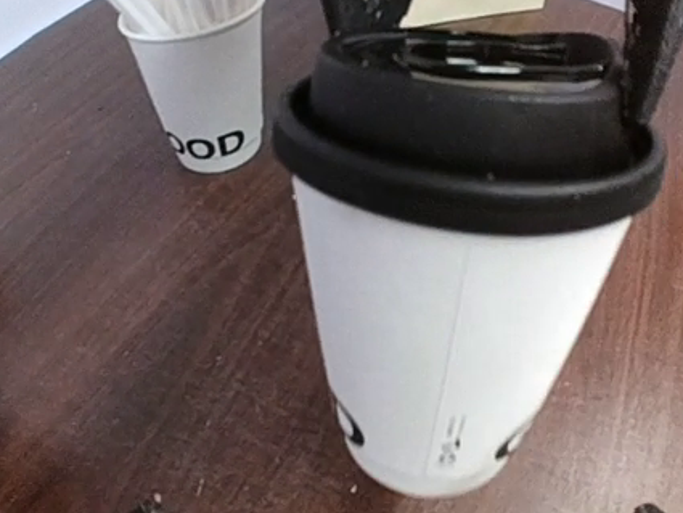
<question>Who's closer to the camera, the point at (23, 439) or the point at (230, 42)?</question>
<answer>The point at (23, 439)</answer>
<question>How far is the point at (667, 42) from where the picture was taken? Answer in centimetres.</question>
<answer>8.0 cm</answer>
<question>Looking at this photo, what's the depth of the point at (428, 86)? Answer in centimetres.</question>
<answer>8.5 cm</answer>
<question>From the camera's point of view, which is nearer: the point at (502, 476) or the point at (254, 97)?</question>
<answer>The point at (502, 476)</answer>
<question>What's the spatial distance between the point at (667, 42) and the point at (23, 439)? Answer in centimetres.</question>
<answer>30.5 cm</answer>
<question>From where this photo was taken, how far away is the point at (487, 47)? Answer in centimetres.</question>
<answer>12.1 cm</answer>
